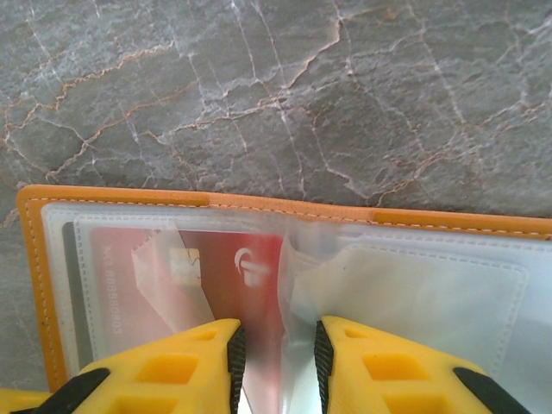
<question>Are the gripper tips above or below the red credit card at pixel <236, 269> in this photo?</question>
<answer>The gripper tips appear below the red credit card at pixel <236, 269> in the photo.</answer>
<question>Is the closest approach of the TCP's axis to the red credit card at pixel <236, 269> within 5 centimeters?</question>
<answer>Yes</answer>
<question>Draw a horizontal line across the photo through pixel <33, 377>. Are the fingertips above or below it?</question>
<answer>The fingertips appear above pixel <33, 377> in the photo.</answer>
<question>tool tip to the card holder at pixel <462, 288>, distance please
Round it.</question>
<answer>Looks like 5 centimeters.</answer>
